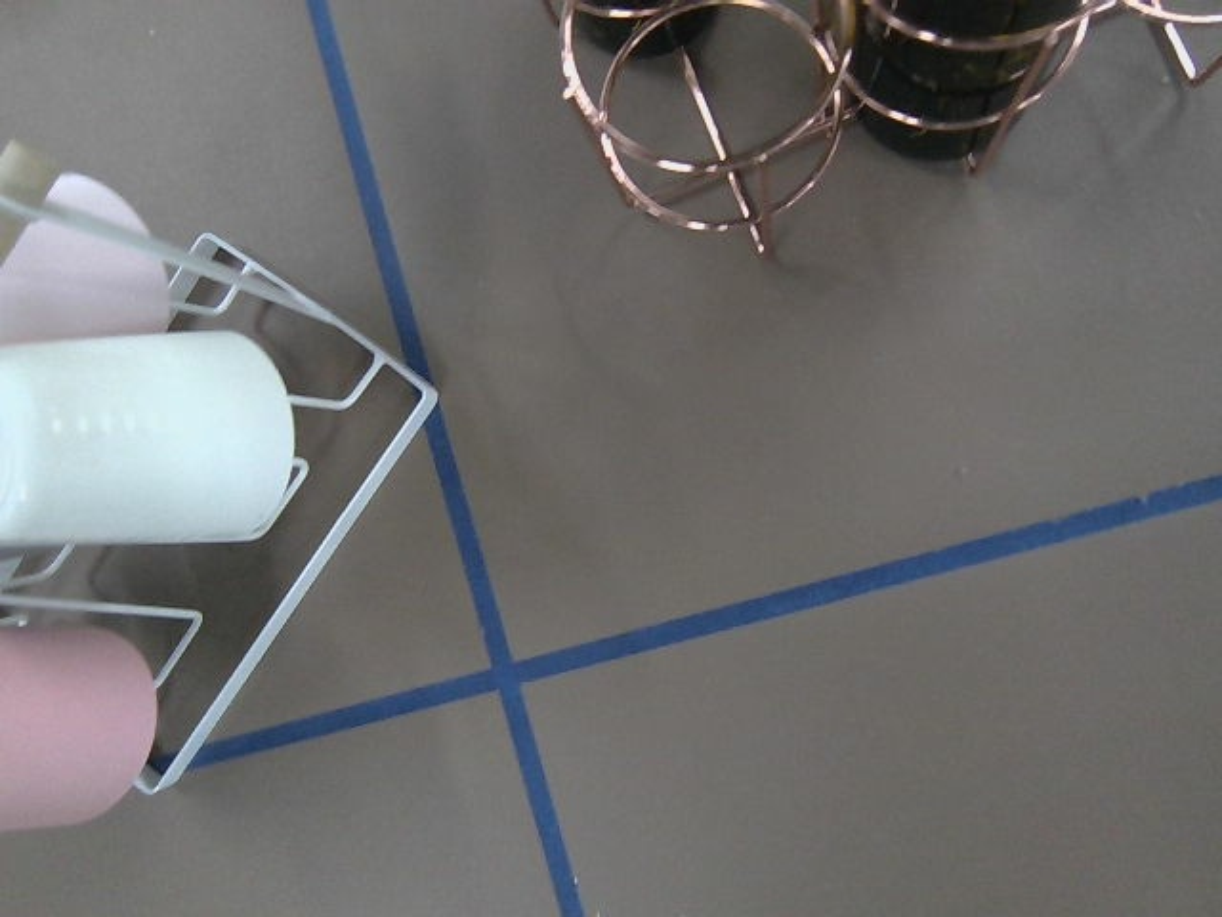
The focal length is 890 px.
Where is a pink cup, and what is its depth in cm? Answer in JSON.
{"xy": [79, 696], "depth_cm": 32.2}
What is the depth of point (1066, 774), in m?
0.343
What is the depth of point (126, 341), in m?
0.285
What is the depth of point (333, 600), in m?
0.399
